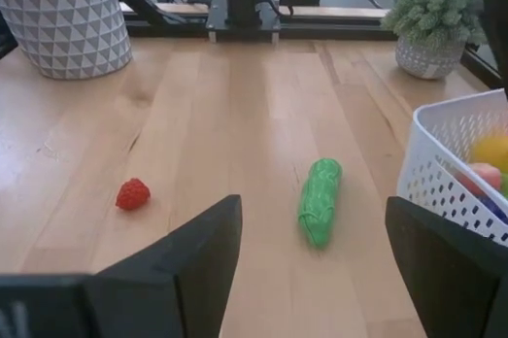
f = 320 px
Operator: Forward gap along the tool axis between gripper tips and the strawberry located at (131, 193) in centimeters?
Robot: 14
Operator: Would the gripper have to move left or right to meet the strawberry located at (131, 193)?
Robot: left
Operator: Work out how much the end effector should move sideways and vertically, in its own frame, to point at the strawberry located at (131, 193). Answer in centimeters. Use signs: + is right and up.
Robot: -14, -6
